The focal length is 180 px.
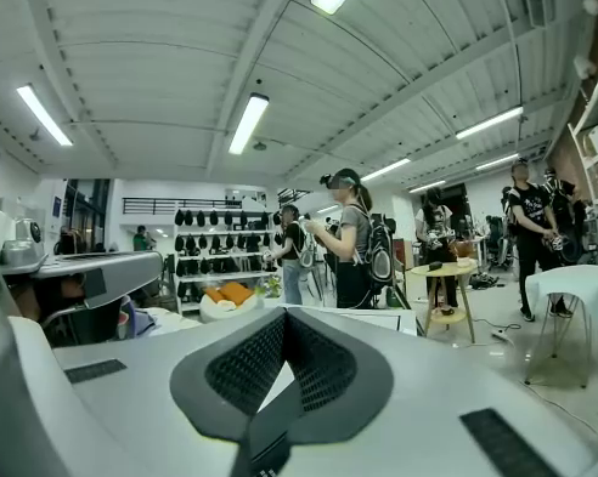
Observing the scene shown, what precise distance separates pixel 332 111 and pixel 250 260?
9.618 ft

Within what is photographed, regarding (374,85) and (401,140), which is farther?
(401,140)

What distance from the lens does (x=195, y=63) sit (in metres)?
1.171

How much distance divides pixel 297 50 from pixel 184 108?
1.562 m

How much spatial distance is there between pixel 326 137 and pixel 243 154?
1.580 meters

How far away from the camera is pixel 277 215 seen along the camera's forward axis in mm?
3608

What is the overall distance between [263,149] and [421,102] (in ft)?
8.051

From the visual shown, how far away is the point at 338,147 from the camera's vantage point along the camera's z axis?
2898 mm

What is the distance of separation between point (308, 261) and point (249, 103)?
1.920 metres

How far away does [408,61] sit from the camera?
132.1cm

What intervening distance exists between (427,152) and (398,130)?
1111mm

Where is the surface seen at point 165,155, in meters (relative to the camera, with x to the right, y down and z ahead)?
(-2.430, -1.457, 2.662)

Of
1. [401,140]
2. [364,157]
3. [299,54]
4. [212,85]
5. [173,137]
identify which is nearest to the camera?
[299,54]

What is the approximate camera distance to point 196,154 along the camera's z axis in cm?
285.9

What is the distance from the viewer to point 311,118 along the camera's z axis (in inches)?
92.27

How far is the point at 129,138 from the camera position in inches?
76.91

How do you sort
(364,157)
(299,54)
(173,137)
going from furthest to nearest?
(364,157), (173,137), (299,54)

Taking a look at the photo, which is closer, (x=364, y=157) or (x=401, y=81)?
(x=401, y=81)

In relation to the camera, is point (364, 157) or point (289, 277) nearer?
point (289, 277)

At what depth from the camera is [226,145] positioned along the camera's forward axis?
276.5cm

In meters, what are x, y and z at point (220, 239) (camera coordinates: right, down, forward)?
(-1.371, 0.040, 3.066)

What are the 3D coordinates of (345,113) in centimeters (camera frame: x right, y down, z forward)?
(70.5, -180.4, 227.2)

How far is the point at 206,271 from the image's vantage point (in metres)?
2.857
